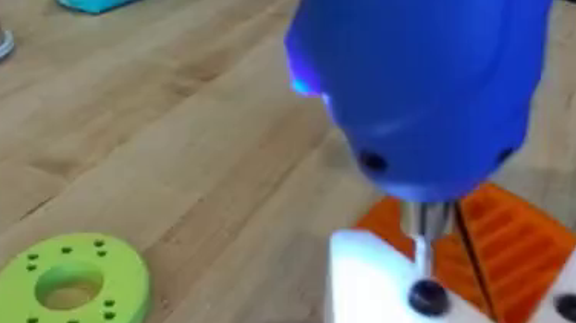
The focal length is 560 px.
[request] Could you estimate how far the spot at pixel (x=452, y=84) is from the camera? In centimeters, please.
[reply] 10.9
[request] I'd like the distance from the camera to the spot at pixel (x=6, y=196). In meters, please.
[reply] 0.409
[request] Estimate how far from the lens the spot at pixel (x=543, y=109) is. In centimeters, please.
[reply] 57.1
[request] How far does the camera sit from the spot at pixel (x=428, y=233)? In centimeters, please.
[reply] 13.8
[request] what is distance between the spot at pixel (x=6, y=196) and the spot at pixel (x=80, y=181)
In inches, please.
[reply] 2.0
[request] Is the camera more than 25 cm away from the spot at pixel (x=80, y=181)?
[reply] yes
